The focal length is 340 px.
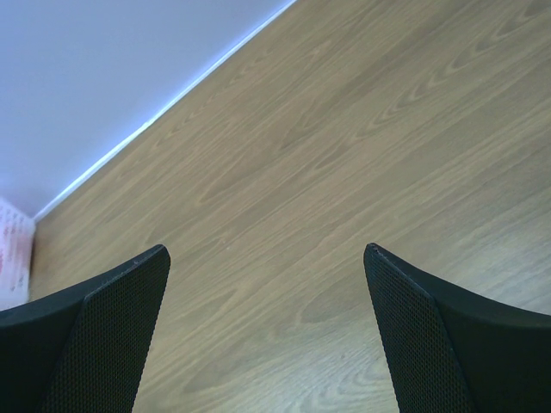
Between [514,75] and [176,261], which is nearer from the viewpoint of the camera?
[514,75]

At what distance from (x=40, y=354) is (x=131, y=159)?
0.584 m

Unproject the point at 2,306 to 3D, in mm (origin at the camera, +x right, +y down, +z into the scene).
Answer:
(-448, 160, 542)

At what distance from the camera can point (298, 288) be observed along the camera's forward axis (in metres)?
0.341

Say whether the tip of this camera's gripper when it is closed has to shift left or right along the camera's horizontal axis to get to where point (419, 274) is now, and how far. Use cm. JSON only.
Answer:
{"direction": "right", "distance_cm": 5.1}

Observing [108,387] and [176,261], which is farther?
[176,261]

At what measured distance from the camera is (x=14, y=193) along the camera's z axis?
66.5 centimetres

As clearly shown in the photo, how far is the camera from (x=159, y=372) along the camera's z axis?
0.389 metres

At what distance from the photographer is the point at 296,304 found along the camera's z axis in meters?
0.336

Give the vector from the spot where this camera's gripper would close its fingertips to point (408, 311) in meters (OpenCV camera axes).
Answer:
(0.045, 0.011, -0.049)

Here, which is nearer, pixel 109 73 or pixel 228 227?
pixel 228 227

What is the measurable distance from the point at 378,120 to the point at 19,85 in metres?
0.539

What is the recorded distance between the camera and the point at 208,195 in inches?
18.14

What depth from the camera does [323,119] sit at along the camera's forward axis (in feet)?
1.344

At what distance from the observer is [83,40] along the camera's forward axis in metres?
0.497

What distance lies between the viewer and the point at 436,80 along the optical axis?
352 mm

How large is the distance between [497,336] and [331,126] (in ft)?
1.185

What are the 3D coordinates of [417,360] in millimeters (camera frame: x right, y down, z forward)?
(39, 43, 94)

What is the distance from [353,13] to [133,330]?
19.09 inches

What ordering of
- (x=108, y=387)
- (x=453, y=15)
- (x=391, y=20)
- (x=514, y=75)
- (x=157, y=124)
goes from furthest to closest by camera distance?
(x=157, y=124) → (x=391, y=20) → (x=453, y=15) → (x=514, y=75) → (x=108, y=387)

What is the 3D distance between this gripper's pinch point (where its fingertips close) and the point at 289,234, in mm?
224

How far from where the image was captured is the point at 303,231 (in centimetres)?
36.3

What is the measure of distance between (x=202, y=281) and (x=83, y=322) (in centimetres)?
33.1

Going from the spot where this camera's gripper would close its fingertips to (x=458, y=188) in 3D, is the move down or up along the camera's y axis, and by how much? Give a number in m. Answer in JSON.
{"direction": "up", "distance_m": 0.037}

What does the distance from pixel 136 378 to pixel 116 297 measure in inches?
1.33

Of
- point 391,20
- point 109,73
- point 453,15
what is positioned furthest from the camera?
point 109,73

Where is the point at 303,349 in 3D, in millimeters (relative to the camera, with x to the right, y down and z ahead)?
(24, 132, 315)
